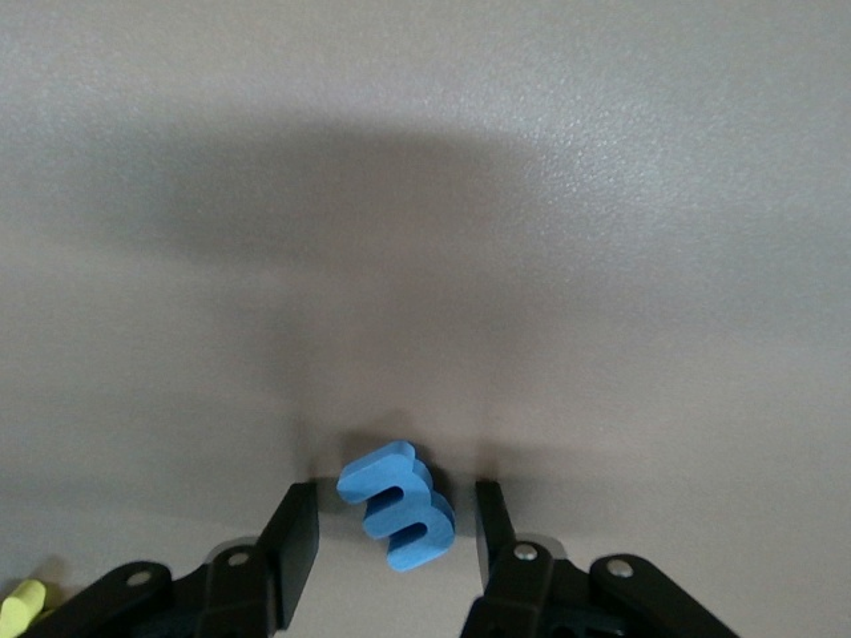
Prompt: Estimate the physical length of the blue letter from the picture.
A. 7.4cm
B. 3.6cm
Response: B. 3.6cm

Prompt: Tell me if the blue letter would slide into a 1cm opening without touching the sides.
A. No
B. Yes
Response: A. No

